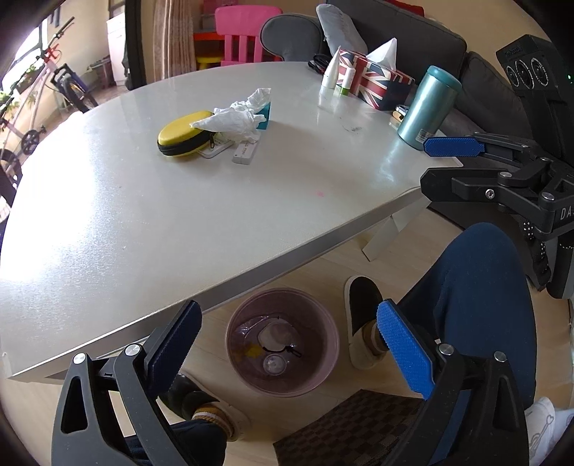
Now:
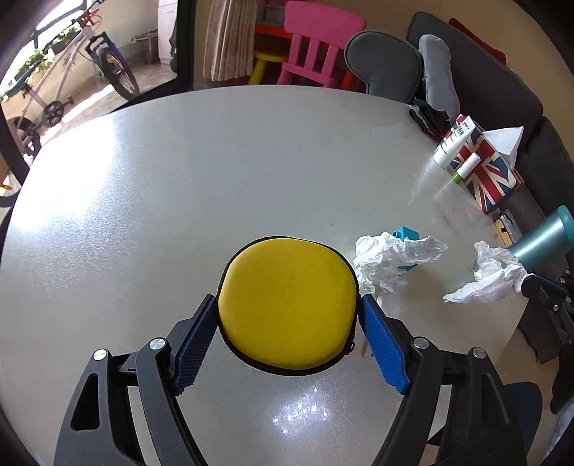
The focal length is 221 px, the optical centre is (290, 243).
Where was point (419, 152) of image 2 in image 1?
[307, 83]
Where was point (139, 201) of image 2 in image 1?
[114, 135]
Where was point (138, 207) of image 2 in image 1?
[113, 137]
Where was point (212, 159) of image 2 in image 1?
[155, 109]
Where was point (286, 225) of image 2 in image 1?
hidden
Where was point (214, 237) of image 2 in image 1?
[153, 134]
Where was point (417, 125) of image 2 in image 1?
[315, 71]
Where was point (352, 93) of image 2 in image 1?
[258, 63]
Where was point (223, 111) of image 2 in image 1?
[163, 90]
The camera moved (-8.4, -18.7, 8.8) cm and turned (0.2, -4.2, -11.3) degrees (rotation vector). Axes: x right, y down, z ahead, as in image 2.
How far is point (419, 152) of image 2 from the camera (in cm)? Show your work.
Same point in image 1: (307, 83)
Lens distortion: too large to triangulate
Depth by eye ≈ 31.0 cm
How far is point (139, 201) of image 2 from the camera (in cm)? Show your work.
Same point in image 1: (114, 135)
Lens distortion: too large to triangulate
Depth by eye ≈ 17.3 cm
